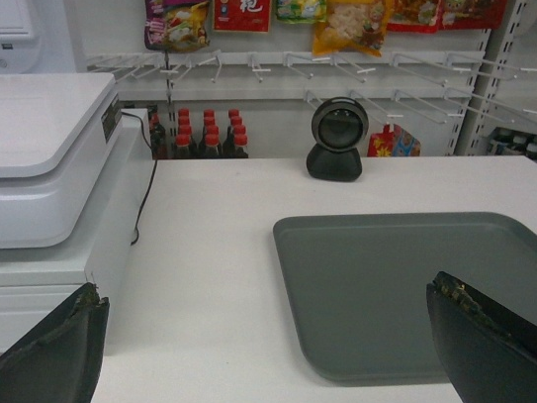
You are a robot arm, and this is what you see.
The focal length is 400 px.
[request] what's the side-to-side gap from the fingers to the cash register seen at <4, 175>
Report lengths in cm. No need to be exact. Count right as positive.
[reply] -17
[request] If we only count the gripper's forward direction, how far is the cash register seen at <4, 175> from the fingertips, in cm? No need to be exact.
[reply] 18
